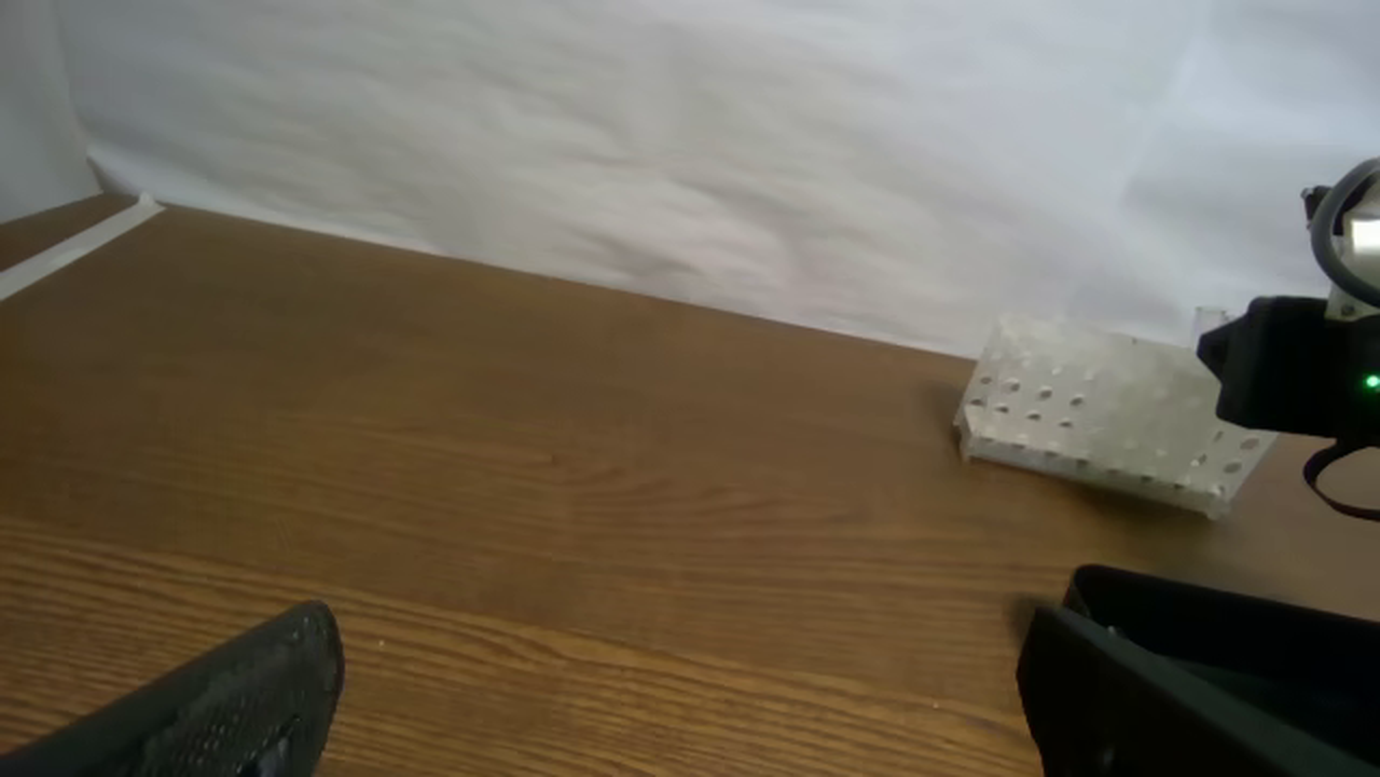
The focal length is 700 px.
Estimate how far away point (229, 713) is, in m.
0.077
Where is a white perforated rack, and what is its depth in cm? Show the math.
Position in the image: (1089, 400)
Endpoints: (1102, 486), (1136, 339)
Size in pixels = sqrt((1136 - 1102)^2 + (486 - 339)^2) = 151 px
Physical size: about 10.2 cm
Depth = focal length * physical size / size in pixels = 700 * 10.2 / 151 = 47.3 cm
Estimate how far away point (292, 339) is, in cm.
48.0
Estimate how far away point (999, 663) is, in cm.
33.4
